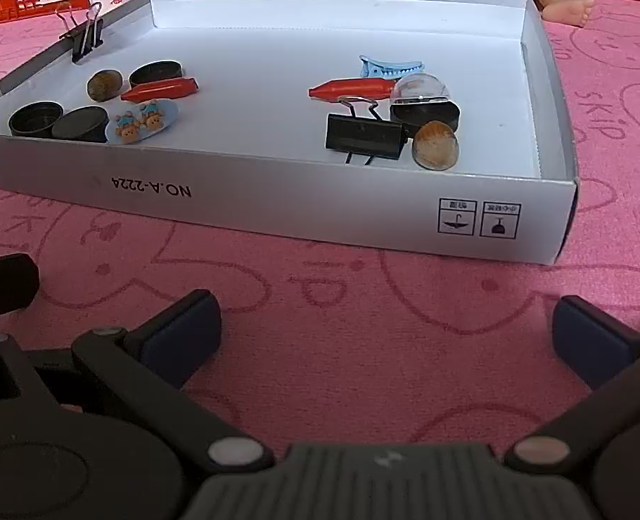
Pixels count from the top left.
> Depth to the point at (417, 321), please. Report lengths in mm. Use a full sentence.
Looking through the camera, the point at (417, 321) is about 161 millimeters away.
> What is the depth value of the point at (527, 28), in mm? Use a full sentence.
Measured from the camera, the point at (527, 28) is 299 millimeters away.
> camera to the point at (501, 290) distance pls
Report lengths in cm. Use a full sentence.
In camera coordinates, the point at (501, 290) has a depth of 16.7 centimeters.
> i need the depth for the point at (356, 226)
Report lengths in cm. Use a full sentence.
The camera is separated from the point at (356, 226) by 17.8 centimeters.
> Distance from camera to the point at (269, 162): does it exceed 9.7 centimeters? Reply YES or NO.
YES.
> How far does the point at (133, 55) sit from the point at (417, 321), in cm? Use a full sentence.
distance from the point at (417, 321) to the point at (133, 55) is roughly 29.4 centimeters
